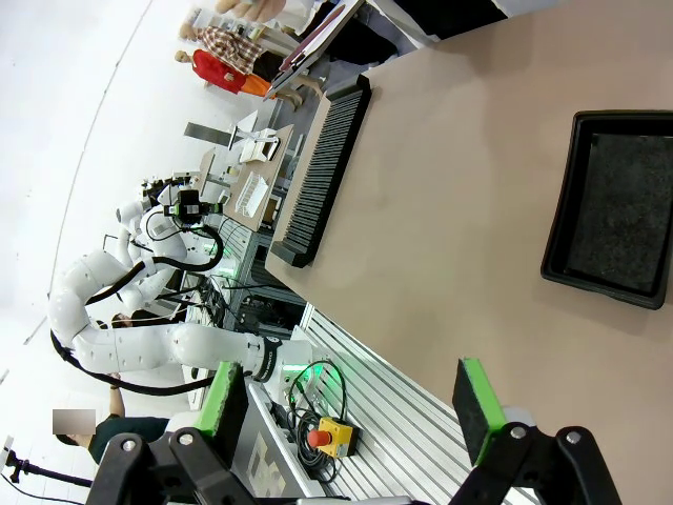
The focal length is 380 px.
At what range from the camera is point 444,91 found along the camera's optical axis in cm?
60.6

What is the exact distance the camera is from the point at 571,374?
311 mm

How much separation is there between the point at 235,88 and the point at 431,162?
412.8 centimetres

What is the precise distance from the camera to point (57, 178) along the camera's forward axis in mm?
3879

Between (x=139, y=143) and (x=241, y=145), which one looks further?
(x=139, y=143)

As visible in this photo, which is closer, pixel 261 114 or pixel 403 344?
pixel 403 344

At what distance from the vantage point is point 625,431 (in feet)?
0.792

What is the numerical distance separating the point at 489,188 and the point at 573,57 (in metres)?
0.222

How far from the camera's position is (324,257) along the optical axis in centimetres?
83.1

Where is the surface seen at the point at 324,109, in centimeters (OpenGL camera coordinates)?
(-4.1, 45.2, -107.9)

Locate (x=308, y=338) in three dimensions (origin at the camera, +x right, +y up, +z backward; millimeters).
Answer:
(-86, -228, -1087)

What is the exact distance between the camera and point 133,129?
13.800ft

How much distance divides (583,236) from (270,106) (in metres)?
5.306

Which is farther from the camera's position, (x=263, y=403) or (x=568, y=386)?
(x=263, y=403)

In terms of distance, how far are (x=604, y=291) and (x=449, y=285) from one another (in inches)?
9.13

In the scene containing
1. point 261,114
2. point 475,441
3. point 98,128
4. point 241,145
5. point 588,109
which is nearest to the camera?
point 475,441

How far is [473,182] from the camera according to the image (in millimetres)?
500

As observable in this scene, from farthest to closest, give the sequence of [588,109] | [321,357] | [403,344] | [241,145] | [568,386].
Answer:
[241,145] → [321,357] → [403,344] → [588,109] → [568,386]

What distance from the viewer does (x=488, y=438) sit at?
102mm

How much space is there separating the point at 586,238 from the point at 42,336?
219.58 inches

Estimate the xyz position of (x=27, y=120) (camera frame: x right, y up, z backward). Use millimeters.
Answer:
(-3948, 1777, -3399)

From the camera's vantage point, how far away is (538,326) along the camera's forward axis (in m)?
0.361

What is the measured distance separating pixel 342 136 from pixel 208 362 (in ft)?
2.114
